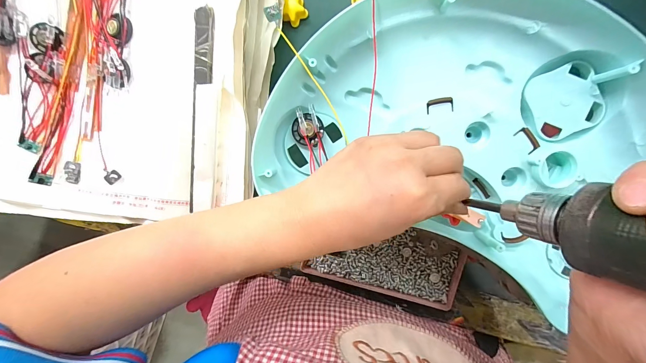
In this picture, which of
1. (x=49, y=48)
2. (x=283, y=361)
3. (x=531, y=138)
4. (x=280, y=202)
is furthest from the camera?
(x=49, y=48)

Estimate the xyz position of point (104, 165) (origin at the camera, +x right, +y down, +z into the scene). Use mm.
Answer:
(-213, -15, 275)

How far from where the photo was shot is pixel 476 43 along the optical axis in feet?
0.767

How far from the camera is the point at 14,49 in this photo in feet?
0.868

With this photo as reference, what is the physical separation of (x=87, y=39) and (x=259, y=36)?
0.526ft

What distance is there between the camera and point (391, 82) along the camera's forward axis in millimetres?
241

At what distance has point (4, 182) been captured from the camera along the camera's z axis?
0.920 feet

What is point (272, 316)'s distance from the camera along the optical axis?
28.9 cm

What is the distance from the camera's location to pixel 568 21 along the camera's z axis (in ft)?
0.691

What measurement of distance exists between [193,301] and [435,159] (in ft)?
1.767

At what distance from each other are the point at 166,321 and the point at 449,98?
1266 mm

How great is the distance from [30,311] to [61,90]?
0.219 m

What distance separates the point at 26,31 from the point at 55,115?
77 millimetres

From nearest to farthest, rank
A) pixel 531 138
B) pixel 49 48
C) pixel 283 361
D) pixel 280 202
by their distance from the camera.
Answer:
pixel 283 361, pixel 280 202, pixel 531 138, pixel 49 48

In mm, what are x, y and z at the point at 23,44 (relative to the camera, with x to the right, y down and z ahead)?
(-279, -128, 263)

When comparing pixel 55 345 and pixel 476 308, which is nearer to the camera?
pixel 55 345

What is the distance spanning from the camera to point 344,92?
246 millimetres

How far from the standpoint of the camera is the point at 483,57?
237 millimetres

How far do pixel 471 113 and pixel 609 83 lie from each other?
0.362 feet

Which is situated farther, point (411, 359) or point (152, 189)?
point (152, 189)

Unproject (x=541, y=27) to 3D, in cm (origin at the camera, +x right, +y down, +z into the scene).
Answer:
(16.9, -11.9, 21.8)

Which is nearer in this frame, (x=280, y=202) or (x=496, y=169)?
(x=280, y=202)

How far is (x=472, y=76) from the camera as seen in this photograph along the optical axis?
0.240 m
